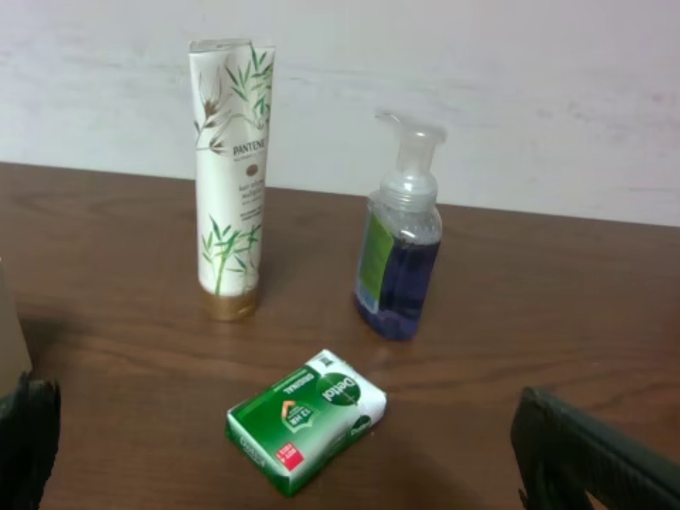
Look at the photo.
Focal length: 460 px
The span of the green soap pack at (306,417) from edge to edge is 53 mm.
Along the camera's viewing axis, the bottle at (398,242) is 331 mm out.
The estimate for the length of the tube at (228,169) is 210 mm.
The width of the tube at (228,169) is 51 mm.
